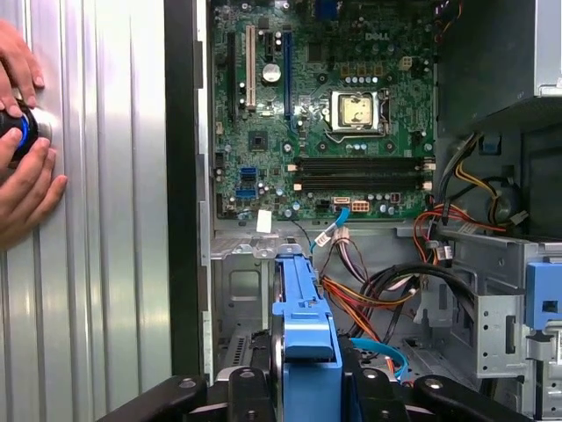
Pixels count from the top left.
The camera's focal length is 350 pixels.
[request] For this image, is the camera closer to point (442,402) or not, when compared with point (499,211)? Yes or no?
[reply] yes
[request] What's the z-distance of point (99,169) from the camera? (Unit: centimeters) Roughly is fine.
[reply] 40 centimetres
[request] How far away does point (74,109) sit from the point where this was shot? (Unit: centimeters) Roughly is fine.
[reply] 40 centimetres
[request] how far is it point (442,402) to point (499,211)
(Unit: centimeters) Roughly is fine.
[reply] 37 centimetres
